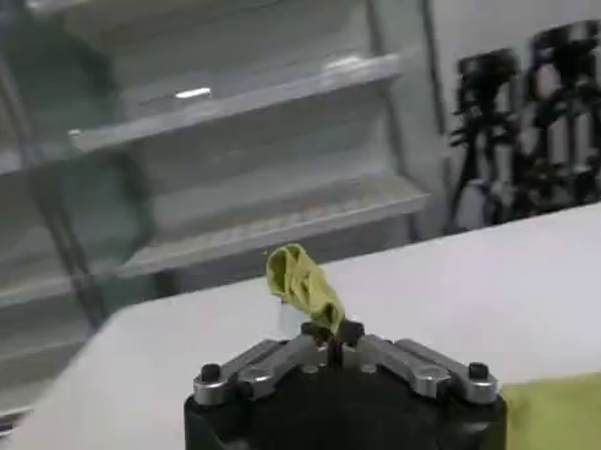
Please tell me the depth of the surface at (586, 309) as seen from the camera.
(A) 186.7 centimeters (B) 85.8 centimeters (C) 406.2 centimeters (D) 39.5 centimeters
D
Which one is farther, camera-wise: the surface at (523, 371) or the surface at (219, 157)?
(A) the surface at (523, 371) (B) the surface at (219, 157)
B
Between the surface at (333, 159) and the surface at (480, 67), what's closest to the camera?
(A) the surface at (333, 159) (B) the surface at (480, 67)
B
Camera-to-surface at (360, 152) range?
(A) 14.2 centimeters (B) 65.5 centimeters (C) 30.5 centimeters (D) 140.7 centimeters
D
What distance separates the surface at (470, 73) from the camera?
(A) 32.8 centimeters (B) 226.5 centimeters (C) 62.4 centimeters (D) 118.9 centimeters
D
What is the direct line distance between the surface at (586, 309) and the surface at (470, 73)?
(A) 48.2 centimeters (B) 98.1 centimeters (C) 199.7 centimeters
B
